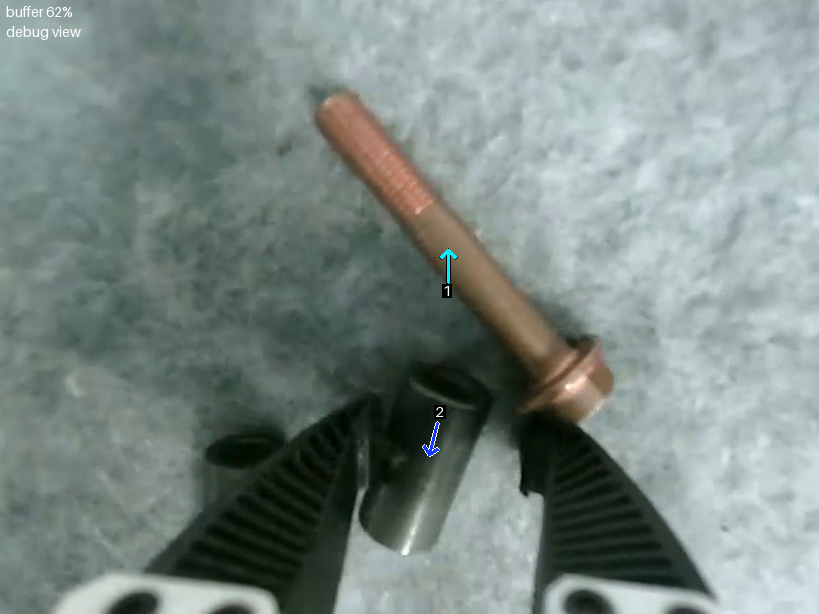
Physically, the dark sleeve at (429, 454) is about 0.039 m in length.
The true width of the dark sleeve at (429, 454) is 0.017 m.
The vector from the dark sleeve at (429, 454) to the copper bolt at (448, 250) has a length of 0.042 m.
